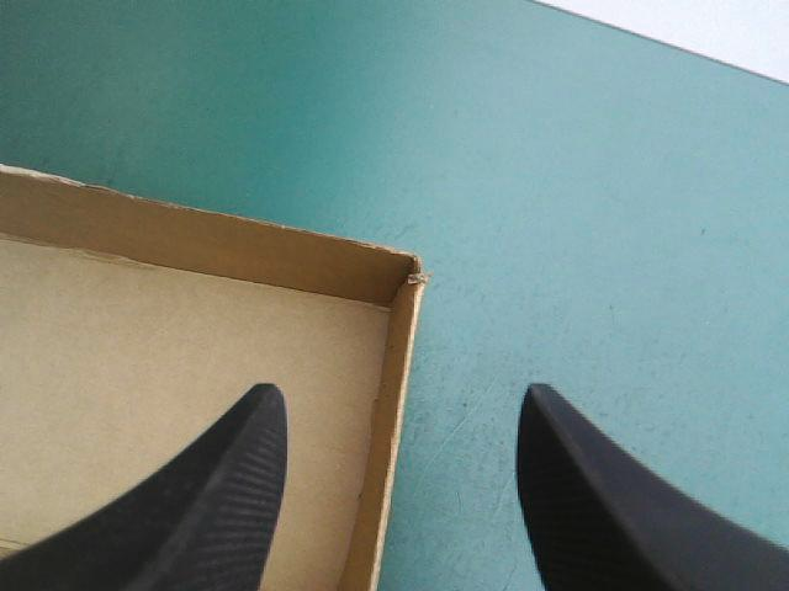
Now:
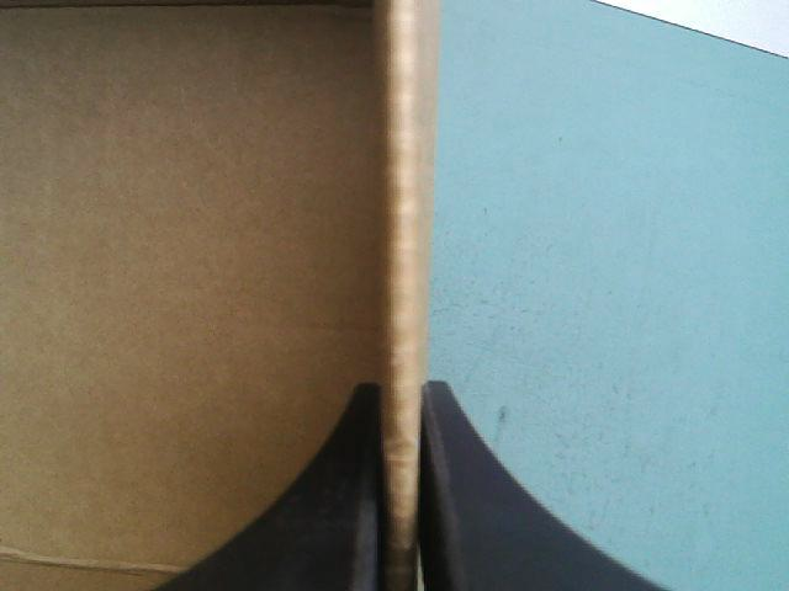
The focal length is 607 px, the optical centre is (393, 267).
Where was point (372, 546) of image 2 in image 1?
on the gripper
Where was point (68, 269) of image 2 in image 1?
hidden
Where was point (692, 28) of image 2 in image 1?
out of view
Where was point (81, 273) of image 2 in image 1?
hidden
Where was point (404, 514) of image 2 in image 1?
moved
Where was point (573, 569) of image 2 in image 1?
on the gripper
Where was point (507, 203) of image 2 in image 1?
[636, 301]
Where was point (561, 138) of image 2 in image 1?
[702, 229]
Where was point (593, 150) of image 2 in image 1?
[739, 246]
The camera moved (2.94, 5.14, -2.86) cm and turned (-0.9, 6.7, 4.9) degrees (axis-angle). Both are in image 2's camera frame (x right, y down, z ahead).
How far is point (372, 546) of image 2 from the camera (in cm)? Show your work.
Same point in image 1: it moves with the camera, so can't triangulate
Depth by eye ≈ 7.0 cm
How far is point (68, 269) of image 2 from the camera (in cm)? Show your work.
Same point in image 1: hidden, so can't triangulate
Depth by eye ≈ 17.3 cm
